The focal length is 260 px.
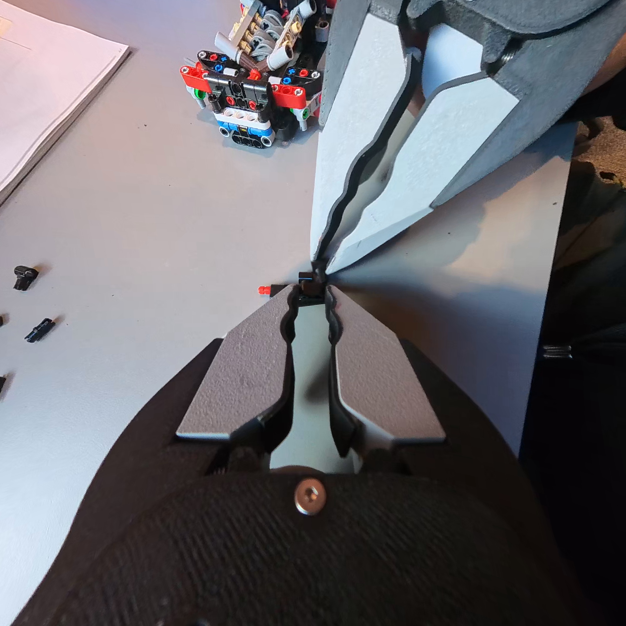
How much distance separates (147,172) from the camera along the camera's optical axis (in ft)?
0.617

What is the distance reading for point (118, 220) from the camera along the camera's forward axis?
180mm

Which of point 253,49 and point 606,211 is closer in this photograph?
point 253,49

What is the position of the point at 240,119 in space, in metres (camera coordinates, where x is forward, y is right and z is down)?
(0.168, -0.046, -0.123)

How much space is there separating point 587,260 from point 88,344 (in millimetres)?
349

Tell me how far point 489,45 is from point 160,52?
259 millimetres

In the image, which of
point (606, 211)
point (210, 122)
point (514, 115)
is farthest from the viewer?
point (606, 211)

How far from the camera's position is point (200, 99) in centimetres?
18.4

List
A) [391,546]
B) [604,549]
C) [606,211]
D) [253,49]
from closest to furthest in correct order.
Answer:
[391,546] < [604,549] < [253,49] < [606,211]

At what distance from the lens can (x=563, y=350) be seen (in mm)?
154

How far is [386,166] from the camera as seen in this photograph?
6.85 inches

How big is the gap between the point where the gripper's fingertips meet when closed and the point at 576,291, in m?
0.189

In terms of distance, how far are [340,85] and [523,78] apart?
65 millimetres

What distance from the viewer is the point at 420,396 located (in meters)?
0.074

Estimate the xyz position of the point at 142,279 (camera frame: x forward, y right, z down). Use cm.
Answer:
(16.8, -10.9, -2.1)

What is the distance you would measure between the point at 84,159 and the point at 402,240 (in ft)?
0.779

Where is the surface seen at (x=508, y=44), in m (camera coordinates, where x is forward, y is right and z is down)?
(0.087, 0.065, -0.090)

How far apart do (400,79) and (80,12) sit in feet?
1.093

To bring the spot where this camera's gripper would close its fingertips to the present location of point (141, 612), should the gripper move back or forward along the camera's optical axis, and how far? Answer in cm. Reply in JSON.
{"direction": "back", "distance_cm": 11.5}

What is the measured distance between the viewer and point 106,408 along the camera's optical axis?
0.149 metres

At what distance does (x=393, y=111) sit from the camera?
0.106 meters

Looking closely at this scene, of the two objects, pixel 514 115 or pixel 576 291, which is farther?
pixel 576 291

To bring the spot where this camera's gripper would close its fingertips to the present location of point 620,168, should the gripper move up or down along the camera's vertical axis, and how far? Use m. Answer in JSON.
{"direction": "up", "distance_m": 0.477}

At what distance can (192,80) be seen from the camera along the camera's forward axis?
171 millimetres

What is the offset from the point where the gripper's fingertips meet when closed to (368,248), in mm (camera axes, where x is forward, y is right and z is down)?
(-16, 29, -18)

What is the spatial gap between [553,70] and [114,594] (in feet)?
0.536
